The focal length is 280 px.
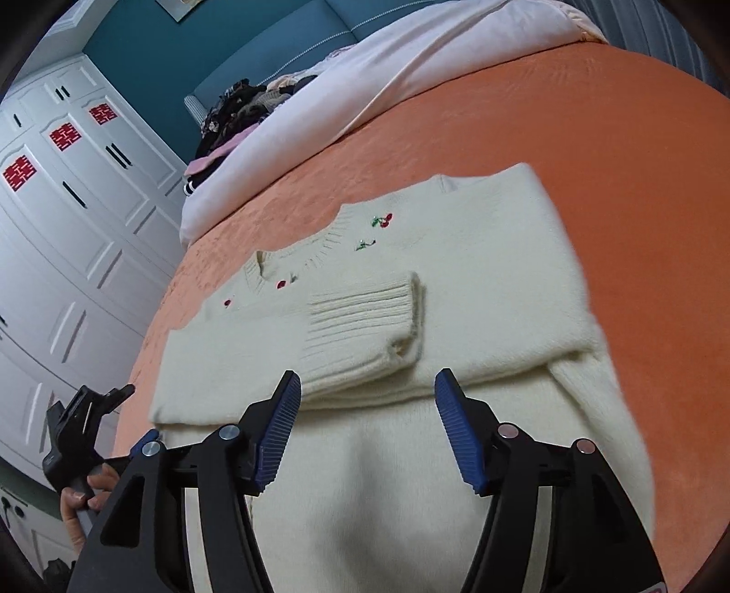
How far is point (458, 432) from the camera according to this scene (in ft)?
0.283

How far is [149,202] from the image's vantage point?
1.245 metres

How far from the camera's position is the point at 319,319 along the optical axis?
19.7 cm

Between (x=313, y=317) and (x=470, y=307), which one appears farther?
(x=313, y=317)

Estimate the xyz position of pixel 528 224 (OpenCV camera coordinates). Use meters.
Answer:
(0.114, -0.059, 0.170)

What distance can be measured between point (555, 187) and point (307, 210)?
340 millimetres

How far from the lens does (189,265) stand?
2.182 feet

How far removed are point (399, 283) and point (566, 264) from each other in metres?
0.109

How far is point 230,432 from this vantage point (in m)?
0.074

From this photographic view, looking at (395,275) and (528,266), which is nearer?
(528,266)

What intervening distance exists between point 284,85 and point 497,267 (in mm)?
1030

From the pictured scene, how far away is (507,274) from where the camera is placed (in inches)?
6.25

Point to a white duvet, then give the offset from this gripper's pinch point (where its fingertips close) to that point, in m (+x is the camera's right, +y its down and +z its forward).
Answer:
(365,82), offset (-0.003, -0.574, 0.390)

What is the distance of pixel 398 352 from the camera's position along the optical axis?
157 millimetres

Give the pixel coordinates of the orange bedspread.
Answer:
[593, 137]

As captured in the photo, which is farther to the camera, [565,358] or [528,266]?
[528,266]

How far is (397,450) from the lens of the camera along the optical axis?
5.50 inches

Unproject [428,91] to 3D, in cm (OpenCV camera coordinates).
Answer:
(15.3, -53.4, 53.6)

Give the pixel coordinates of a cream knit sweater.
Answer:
(411,283)

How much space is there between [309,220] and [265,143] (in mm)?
385
